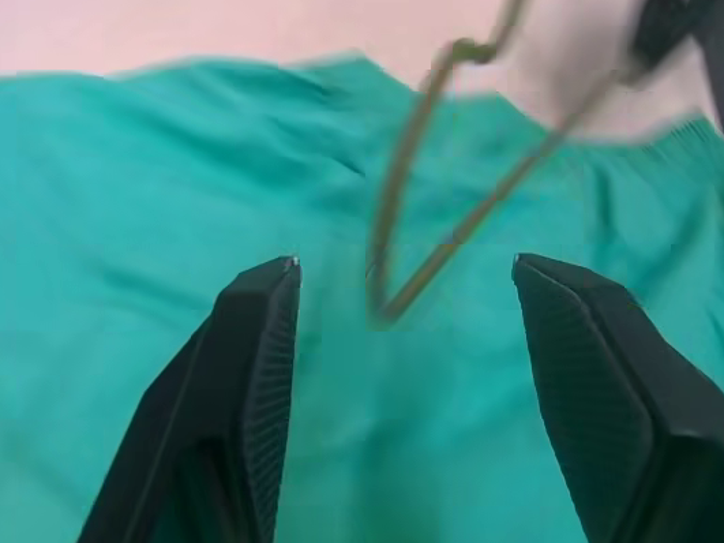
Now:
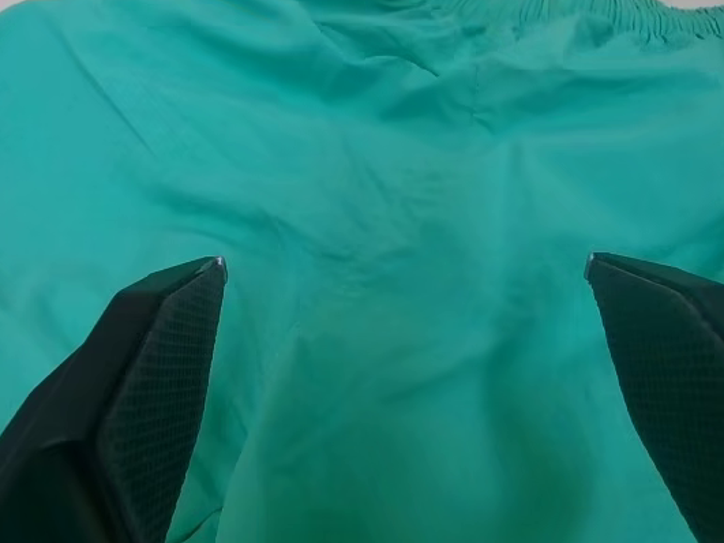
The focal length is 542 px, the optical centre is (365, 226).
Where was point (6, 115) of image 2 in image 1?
out of view
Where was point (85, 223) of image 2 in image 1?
[34, 286]
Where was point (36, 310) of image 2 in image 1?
out of view
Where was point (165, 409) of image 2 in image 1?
on the gripper
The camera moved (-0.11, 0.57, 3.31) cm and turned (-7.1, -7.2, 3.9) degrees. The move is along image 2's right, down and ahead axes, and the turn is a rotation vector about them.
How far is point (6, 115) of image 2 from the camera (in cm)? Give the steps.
In image 1: out of view, so can't triangulate
Depth by eye ≈ 21.5 cm
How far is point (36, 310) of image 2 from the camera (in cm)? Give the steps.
In image 1: out of view, so can't triangulate
Depth by eye ≈ 17.5 cm
